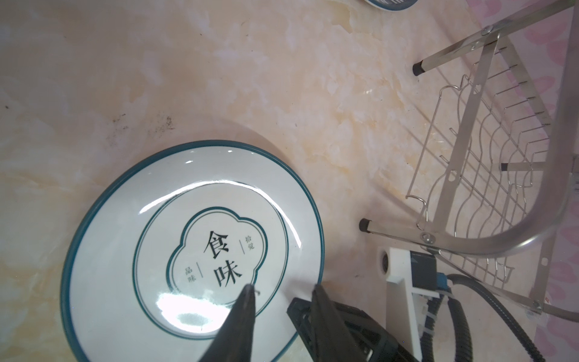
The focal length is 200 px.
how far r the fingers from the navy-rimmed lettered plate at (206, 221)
105 millimetres from the fingertips.
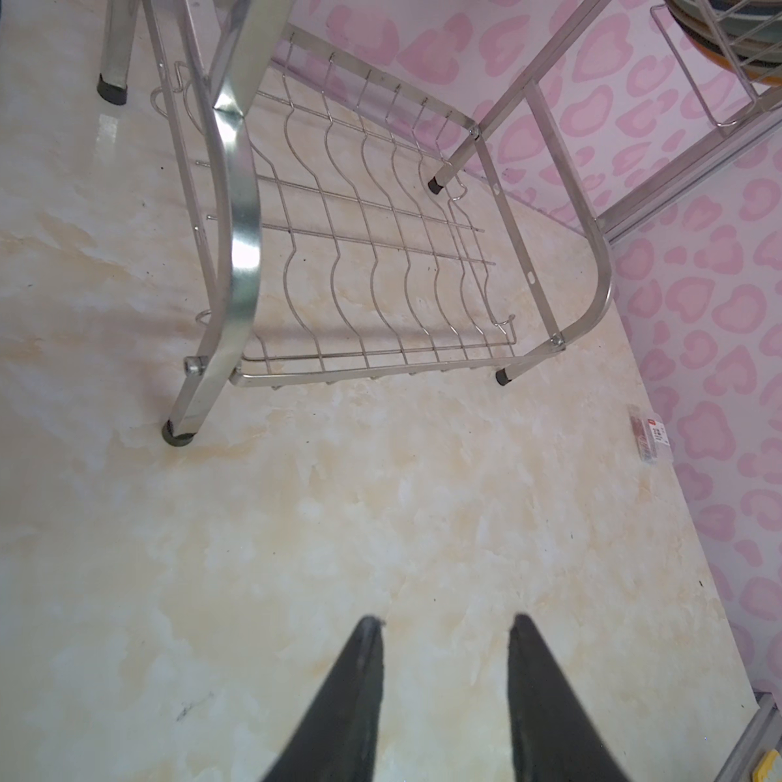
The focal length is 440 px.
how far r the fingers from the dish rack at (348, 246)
355 millimetres from the fingertips.
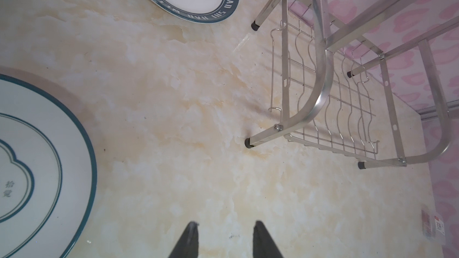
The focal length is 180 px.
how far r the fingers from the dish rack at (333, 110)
434 millimetres from the fingertips.
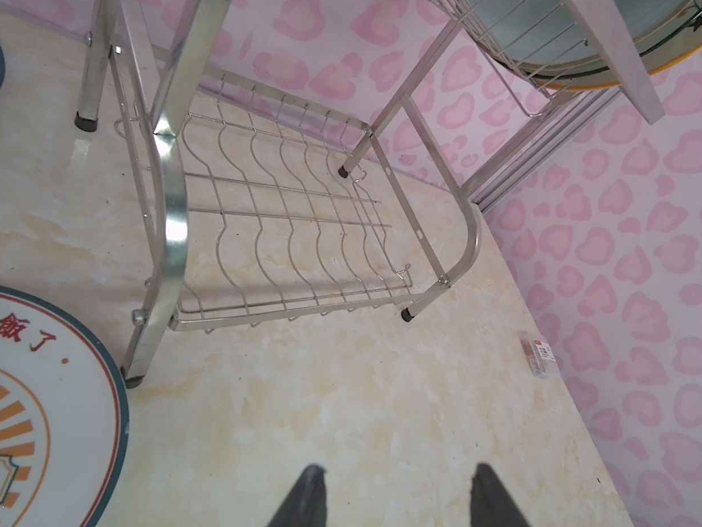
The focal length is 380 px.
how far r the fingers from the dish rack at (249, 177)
418 millimetres from the fingertips.
